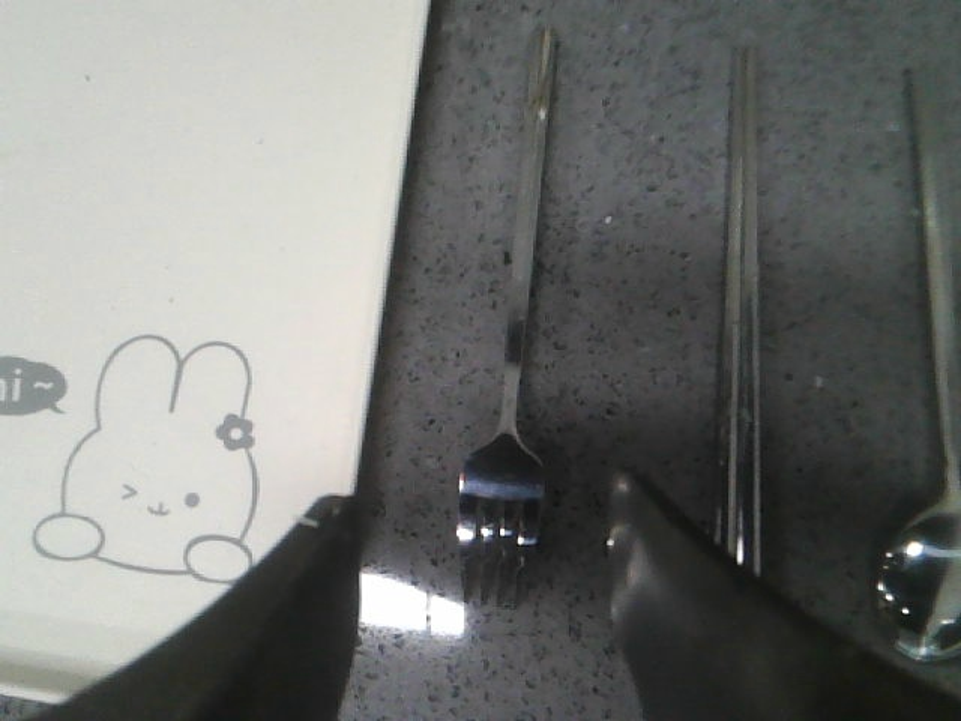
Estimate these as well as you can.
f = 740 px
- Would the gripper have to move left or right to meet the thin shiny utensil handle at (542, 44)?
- right
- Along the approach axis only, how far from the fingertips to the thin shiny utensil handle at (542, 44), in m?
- 0.170 m
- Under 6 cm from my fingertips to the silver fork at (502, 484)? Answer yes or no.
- no
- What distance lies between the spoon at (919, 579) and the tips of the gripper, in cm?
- 16.1 cm
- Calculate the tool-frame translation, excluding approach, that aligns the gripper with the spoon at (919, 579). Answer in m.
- right 0.123 m / down 0.067 m
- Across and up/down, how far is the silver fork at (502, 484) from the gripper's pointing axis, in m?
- right 0.004 m / down 0.044 m
